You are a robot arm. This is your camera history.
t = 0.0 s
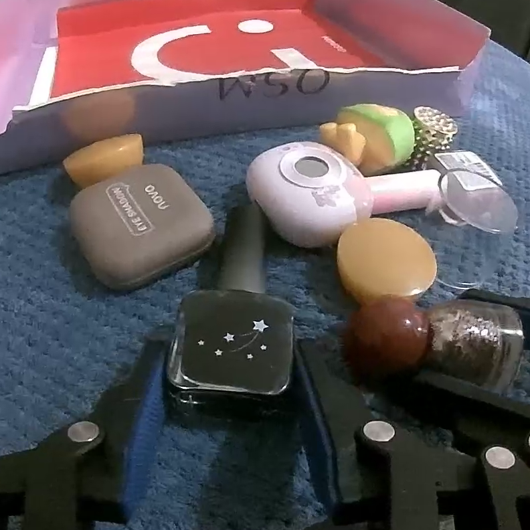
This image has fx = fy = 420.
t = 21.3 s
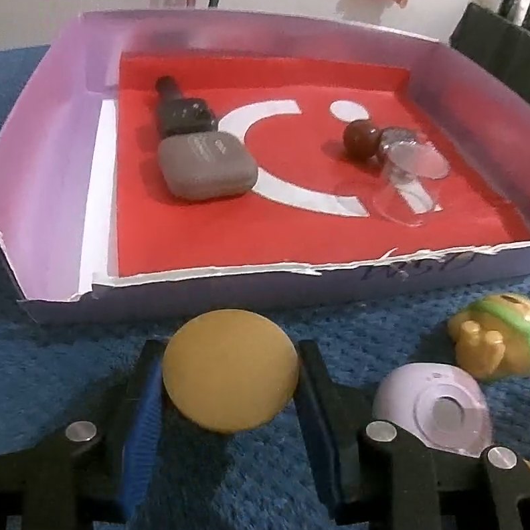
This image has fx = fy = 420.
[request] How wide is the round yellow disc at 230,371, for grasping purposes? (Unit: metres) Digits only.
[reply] 0.038
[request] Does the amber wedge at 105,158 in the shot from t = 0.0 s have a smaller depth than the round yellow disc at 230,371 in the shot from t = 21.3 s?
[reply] no
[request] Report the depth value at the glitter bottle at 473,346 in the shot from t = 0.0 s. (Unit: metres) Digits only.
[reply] 0.105
